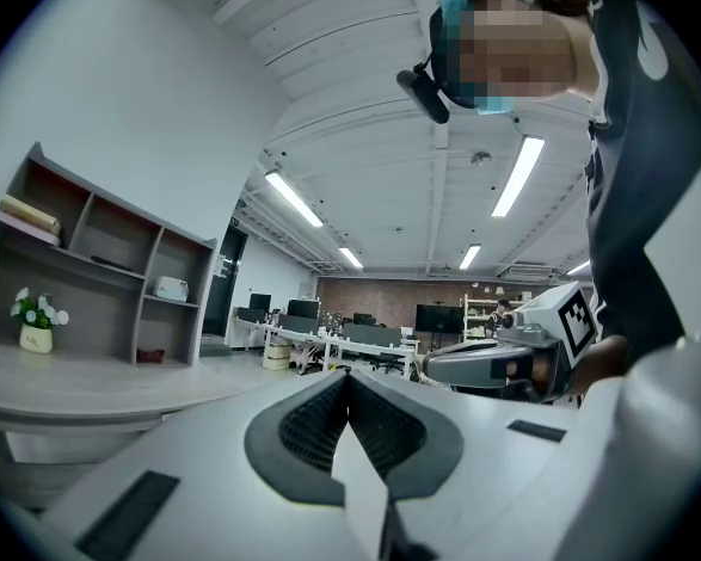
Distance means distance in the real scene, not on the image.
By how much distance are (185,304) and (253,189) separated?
2537 millimetres

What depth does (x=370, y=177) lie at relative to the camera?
2.216 m

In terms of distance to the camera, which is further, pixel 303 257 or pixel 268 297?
pixel 303 257

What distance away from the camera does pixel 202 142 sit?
2.159 ft

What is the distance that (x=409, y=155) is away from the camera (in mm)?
1723

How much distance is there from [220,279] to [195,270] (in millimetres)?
3150

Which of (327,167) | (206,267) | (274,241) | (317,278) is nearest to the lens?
(206,267)

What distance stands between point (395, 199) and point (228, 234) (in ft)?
11.122

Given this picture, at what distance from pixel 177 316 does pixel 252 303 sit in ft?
9.640

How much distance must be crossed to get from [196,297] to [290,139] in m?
1.974

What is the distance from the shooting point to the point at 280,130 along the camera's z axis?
5.162 ft

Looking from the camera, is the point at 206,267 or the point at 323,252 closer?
the point at 206,267

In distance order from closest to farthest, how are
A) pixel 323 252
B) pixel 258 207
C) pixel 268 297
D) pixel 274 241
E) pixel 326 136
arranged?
pixel 326 136 → pixel 258 207 → pixel 268 297 → pixel 274 241 → pixel 323 252

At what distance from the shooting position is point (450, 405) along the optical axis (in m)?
0.059

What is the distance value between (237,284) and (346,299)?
2.843 meters

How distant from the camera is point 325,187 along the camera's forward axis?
2.514 metres

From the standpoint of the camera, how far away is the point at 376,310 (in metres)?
4.773

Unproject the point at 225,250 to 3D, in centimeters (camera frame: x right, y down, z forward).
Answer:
(-263.0, -64.7, 329.6)

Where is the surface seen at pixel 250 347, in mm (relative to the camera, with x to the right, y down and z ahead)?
(-2287, 1554, 3656)

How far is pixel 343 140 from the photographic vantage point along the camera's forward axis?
1.687 metres

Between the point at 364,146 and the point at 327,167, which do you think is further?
the point at 327,167

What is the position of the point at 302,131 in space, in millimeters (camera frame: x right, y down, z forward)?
(-502, -1613, 1588)

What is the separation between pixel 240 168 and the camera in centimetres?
93.1
